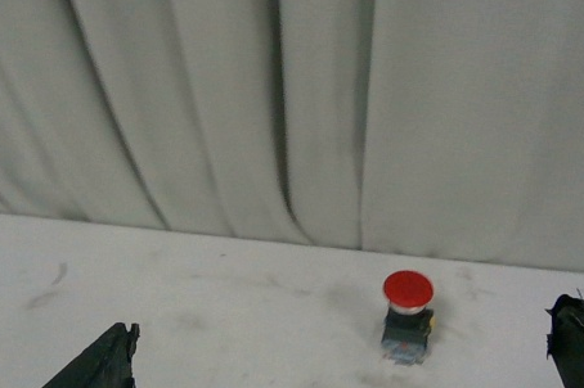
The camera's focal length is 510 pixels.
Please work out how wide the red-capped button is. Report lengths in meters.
0.037
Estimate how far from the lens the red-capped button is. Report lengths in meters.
0.393
